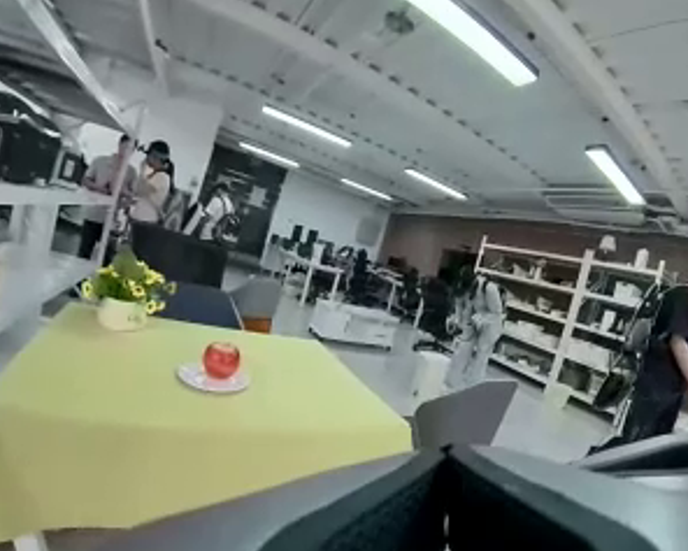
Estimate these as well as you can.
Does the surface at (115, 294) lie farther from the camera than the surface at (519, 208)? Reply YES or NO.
NO
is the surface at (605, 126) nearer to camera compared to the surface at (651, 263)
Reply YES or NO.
YES
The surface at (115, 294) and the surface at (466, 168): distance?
about 5.07 m
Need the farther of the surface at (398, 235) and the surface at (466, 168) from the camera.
the surface at (398, 235)
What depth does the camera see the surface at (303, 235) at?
about 5.71 m
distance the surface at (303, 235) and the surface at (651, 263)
about 5.05 m
